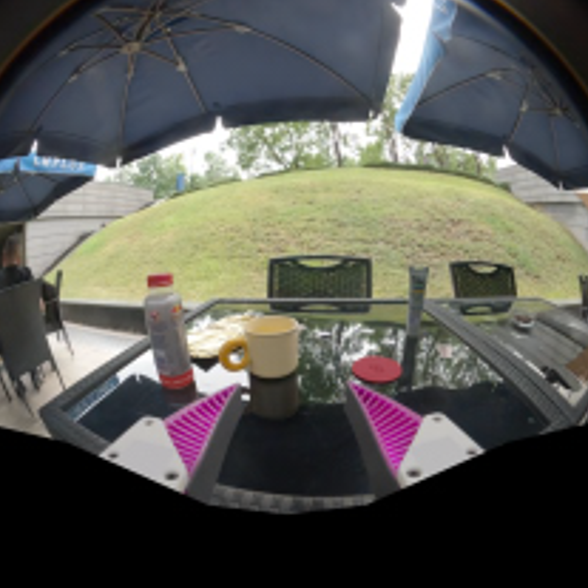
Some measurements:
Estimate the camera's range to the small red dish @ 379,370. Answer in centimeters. 39.3
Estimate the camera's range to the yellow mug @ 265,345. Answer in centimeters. 36.3
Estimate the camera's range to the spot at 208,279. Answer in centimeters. 341.1
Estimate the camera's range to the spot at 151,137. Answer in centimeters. 171.0
